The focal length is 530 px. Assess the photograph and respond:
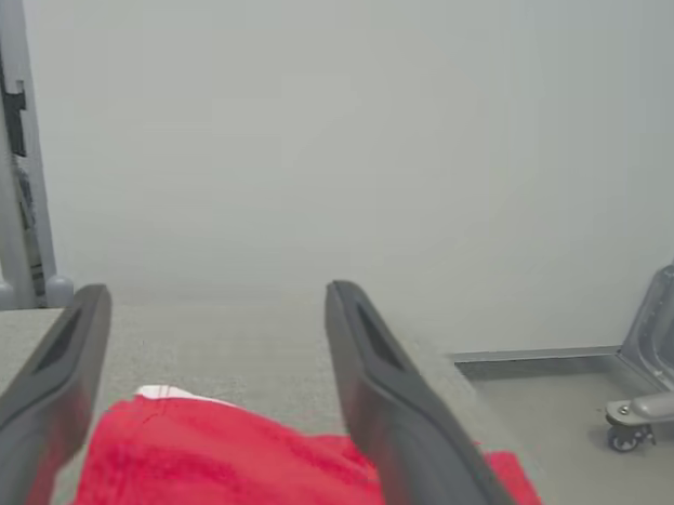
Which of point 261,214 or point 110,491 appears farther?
point 261,214

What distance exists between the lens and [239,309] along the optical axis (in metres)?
0.458

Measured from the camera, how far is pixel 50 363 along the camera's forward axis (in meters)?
0.078

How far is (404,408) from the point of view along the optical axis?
0.270 feet

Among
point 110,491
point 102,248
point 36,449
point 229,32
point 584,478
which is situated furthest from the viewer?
point 584,478

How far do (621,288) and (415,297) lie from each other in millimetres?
360

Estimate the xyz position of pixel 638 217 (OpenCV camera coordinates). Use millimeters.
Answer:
(451, -53, 936)

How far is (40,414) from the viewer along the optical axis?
6.8 cm

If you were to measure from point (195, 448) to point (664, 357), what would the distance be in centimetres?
105.3

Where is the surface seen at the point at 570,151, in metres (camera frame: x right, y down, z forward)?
(0.319, -0.142, 0.840)

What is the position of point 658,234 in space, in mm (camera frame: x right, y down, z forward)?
(493, -29, 964)

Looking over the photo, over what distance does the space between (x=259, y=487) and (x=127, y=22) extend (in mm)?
551

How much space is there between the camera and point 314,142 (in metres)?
0.711

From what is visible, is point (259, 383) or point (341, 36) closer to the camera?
point (259, 383)

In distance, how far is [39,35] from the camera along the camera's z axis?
0.546m

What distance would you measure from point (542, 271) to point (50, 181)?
0.755 metres

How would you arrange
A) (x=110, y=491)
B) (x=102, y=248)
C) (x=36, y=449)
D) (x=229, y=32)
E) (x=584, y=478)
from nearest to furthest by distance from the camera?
1. (x=36, y=449)
2. (x=110, y=491)
3. (x=229, y=32)
4. (x=102, y=248)
5. (x=584, y=478)

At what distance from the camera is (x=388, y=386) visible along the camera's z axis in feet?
0.277

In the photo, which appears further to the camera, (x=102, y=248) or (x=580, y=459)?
(x=580, y=459)

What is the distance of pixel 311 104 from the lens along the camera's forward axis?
2.249 ft

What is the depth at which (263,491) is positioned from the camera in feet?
0.662

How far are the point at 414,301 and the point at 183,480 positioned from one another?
2.330 feet

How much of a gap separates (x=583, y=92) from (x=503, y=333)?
397mm
